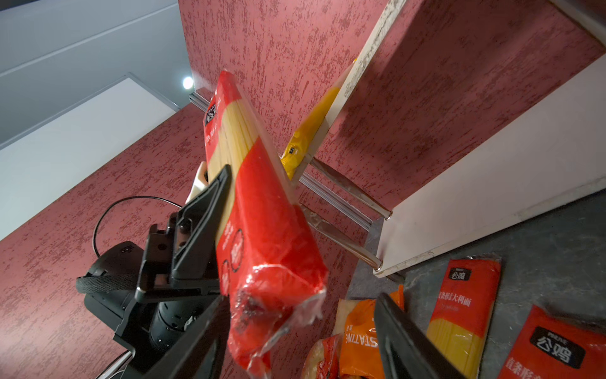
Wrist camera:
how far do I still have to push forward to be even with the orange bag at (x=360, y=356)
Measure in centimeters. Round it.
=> 17
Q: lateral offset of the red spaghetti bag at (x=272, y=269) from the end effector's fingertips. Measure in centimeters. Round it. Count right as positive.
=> -1
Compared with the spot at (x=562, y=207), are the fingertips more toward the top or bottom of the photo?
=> bottom
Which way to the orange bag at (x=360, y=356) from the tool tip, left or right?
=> right
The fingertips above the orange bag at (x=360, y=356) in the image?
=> yes
